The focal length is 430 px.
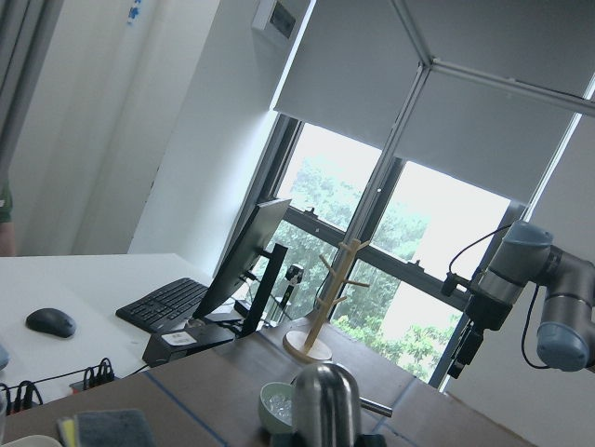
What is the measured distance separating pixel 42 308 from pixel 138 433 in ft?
1.589

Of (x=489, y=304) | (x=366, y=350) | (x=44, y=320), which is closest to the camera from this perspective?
(x=489, y=304)

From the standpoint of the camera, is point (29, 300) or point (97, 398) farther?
point (29, 300)

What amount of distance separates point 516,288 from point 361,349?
0.539 meters

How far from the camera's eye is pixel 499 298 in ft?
2.609

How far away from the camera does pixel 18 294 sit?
1003 mm

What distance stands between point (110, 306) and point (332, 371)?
1.076m

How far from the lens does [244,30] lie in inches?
79.10

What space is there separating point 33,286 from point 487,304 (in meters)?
1.035

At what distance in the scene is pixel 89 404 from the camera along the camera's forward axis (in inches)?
25.73

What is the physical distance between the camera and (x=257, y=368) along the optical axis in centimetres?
93.7

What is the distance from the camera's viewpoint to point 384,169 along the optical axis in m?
1.529

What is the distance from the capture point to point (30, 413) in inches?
23.41

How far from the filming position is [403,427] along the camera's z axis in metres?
0.945

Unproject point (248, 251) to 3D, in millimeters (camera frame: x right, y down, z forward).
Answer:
(-131, 68, 1145)

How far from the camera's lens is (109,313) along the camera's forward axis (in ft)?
3.562

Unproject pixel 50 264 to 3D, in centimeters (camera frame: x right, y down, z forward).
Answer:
(-68.5, 10.5, 119.6)

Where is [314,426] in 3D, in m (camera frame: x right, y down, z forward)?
(0.006, 0.073, 0.157)

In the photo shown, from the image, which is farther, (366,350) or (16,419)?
(366,350)

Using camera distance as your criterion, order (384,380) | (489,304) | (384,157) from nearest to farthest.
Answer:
(489,304), (384,380), (384,157)

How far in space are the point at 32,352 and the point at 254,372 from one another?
0.440 m

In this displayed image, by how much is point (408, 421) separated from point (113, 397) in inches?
25.11

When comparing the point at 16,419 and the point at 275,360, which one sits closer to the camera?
the point at 16,419
